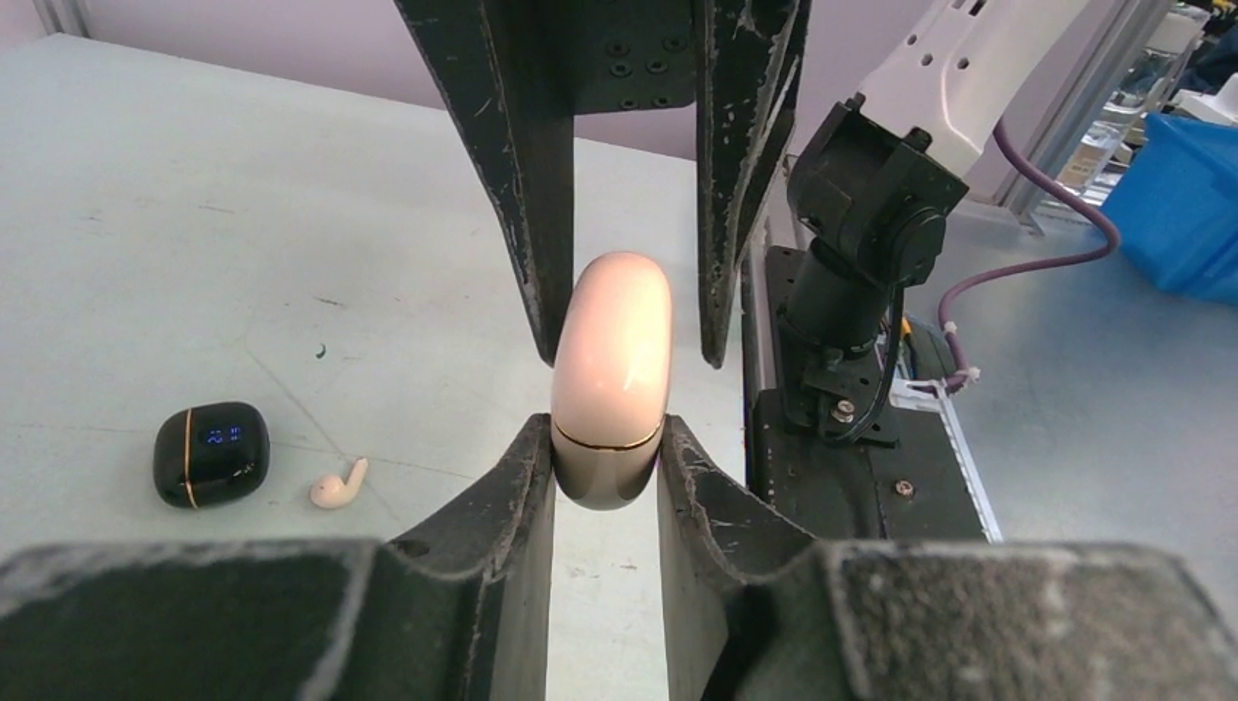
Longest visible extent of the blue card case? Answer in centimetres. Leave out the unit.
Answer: not found
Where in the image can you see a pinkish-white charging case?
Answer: 610,365
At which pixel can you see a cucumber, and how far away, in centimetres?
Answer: not in view
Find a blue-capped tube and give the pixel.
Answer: not in view
